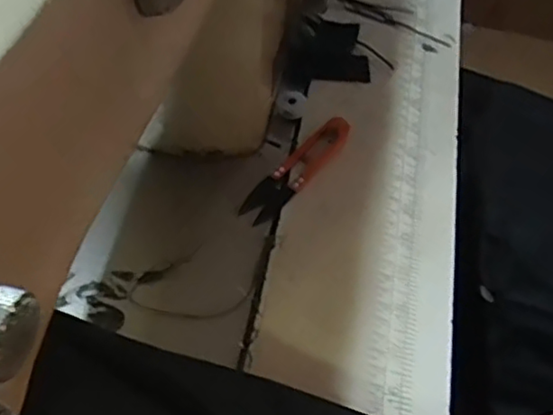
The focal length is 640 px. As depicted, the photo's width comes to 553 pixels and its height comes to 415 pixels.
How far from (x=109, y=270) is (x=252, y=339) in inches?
3.61

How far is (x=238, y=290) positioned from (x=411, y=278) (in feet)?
0.34

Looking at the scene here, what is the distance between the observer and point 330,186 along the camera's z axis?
41.8cm

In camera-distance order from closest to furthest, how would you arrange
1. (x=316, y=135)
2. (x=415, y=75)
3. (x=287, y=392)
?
(x=287, y=392)
(x=316, y=135)
(x=415, y=75)

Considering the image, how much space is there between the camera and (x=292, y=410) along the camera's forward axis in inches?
12.04

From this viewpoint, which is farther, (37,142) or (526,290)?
(526,290)

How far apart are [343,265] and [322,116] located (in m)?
0.12

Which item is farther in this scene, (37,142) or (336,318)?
(336,318)

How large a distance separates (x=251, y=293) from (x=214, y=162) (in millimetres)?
102

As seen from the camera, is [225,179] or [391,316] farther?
[225,179]

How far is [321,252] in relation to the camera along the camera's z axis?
38.5 cm

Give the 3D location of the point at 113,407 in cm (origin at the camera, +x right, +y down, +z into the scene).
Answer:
(-6.7, 8.2, 26.3)

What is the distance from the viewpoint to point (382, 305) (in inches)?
14.58

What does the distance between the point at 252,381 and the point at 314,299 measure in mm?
70

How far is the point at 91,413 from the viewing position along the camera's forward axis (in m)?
0.26

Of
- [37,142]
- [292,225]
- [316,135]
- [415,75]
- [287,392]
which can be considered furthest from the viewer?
[415,75]

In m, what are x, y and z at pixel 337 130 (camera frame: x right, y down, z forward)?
(0.042, -0.053, 0.441)

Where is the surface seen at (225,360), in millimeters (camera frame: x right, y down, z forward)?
(-27, 82, 343)

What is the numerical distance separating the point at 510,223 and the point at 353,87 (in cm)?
18.9

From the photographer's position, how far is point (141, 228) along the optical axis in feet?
1.27

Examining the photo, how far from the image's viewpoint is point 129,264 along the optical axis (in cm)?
37.0

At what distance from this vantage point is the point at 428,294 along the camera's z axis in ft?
1.48

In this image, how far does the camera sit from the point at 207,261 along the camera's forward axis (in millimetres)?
377
